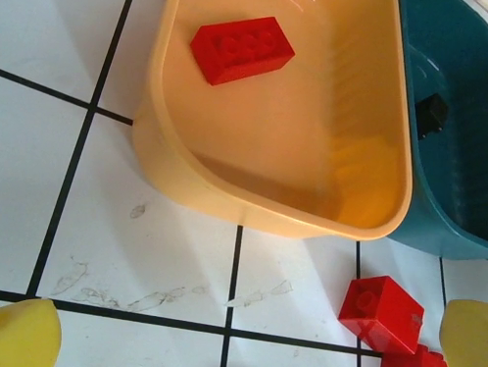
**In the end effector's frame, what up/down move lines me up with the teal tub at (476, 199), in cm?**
down 10.2 cm

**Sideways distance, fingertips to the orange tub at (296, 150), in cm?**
right 3.5 cm

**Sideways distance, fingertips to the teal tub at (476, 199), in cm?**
right 21.0 cm

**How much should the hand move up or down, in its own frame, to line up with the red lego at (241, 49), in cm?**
up 3.5 cm

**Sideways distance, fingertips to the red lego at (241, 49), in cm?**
left 0.4 cm

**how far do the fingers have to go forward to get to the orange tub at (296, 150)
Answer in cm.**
18.4 cm

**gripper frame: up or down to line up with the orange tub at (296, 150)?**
down

